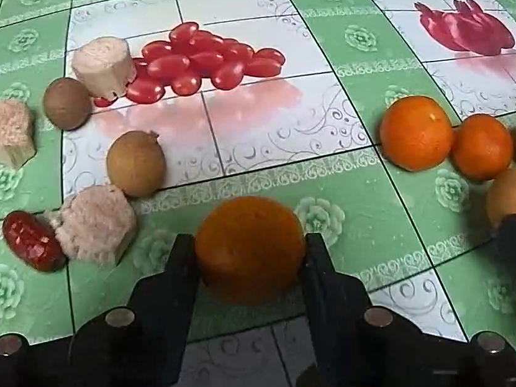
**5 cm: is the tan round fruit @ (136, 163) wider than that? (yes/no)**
no

